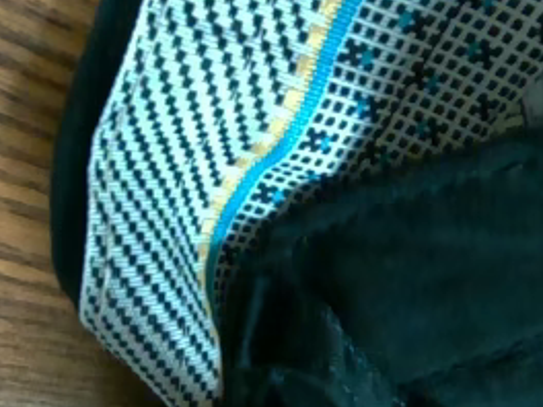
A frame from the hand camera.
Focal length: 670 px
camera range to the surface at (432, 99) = 0.081 metres.
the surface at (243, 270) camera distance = 0.086 metres.
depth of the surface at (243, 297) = 0.087 metres.
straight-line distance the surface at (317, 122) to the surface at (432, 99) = 0.014 metres.
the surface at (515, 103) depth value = 0.084 metres.
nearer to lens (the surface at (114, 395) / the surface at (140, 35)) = The surface at (140, 35).
